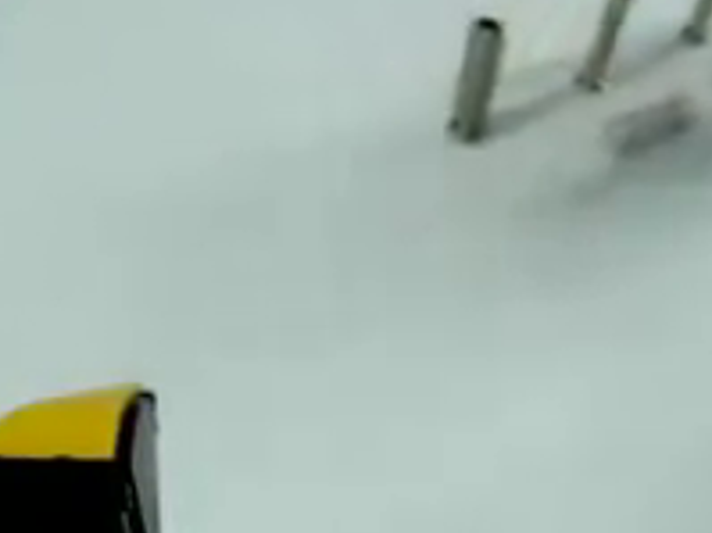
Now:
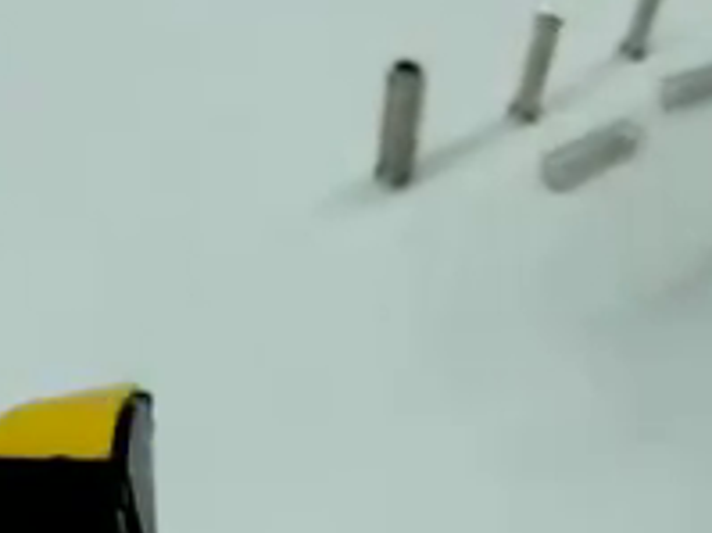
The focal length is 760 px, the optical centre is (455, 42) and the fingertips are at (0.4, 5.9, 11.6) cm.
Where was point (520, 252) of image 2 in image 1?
[570, 222]
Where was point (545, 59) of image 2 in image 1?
[613, 32]
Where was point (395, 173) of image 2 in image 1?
[467, 128]
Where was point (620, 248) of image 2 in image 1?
[673, 215]
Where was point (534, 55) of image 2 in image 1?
[604, 28]
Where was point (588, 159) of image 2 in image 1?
[646, 132]
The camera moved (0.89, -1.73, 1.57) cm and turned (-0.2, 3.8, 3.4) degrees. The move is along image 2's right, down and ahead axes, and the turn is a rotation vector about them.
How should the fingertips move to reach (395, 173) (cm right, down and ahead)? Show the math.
Same point in image 1: (467, 128)
Lens distortion: small
With the camera's turn undone = (467, 128) rotated by (0.2, -3.8, -3.4) degrees = (422, 126)
Shift in y = 126 − 173 = -47 px
Pixels from centre = 126 − 42 = 84 px
Depth = (focal length × move down − pixels from centre × move ahead) / shift = (760 × (-1.73) − 84 × 1.57) / (-47) = (-1314.8 − 131.88) / (-47) = -1446.68 / (-47) = 30.8 cm
Right of the camera = (x − centre x) × depth / focal length = (395 − 455) × 30.8 / 760 = -2.4 cm
Down from the camera = (y − centre y) × depth / focal length = (173 − 42) × 30.8 / 760 = 5.3 cm
From the fingertips = (right, down, depth) − fingertips = (-2.4, 5.3, 30.8) − (0.4, 5.9, 11.6) = (-2.8, -0.6, 19.2) cm
If I closed now, would that point be between the fingertips? no
